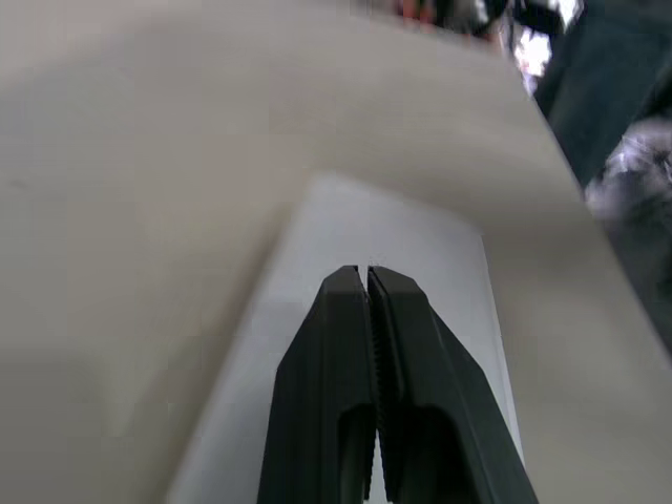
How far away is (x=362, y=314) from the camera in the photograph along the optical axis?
0.073 m

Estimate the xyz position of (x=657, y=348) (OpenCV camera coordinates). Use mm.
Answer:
(180, 53, 229)

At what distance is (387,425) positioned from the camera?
2.56 inches

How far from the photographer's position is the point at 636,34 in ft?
2.778

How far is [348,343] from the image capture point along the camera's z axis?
6.7 centimetres

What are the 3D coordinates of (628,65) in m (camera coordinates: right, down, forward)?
(0.617, -0.397, 0.861)

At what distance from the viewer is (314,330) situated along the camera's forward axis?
71 mm

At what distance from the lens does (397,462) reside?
0.066m

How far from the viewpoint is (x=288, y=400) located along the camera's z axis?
6.2 cm

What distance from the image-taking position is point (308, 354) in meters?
0.067

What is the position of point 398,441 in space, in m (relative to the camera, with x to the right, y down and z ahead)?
(0.010, 0.029, 0.064)

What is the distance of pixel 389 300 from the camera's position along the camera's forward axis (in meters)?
0.076
